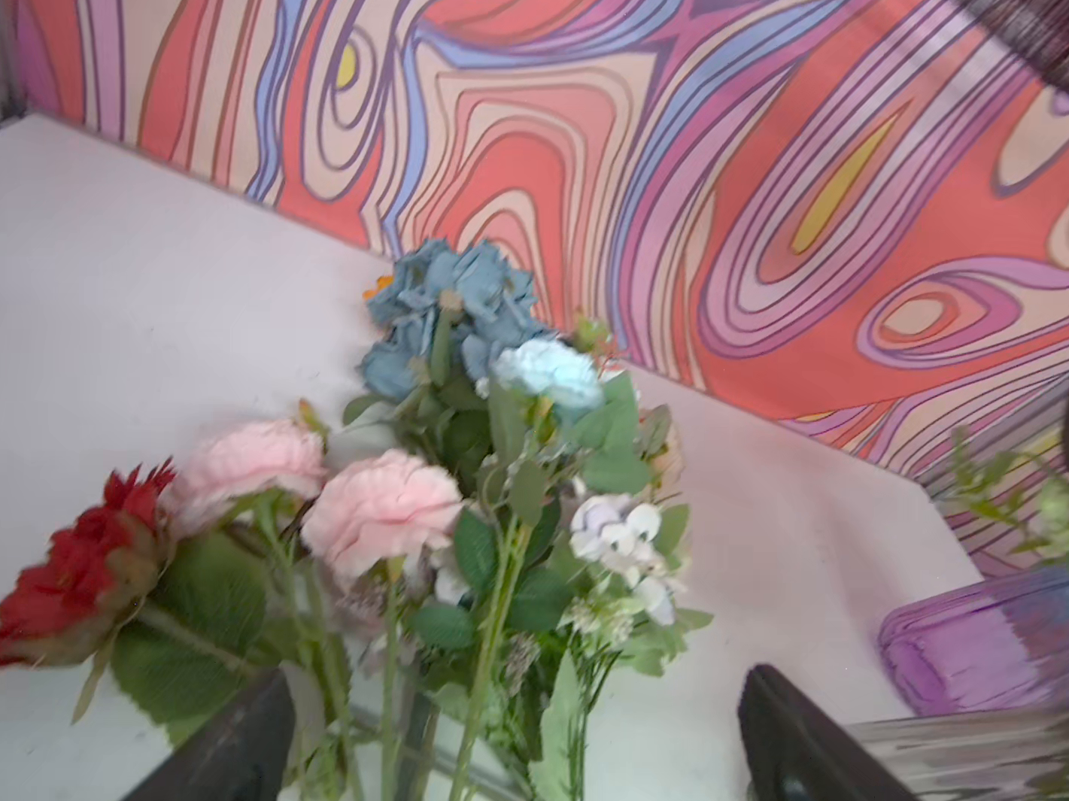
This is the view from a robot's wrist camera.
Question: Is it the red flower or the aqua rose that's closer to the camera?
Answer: The red flower.

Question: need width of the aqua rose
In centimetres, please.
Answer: About 3.1 centimetres.

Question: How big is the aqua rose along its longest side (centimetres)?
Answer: About 6.3 centimetres.

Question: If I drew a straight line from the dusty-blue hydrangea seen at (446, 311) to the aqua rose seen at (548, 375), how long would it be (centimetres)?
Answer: About 10.3 centimetres.

